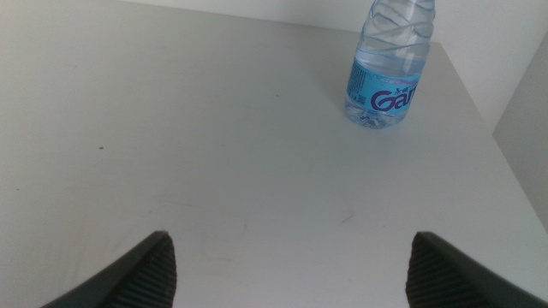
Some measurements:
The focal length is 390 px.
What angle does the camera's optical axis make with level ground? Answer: 40°
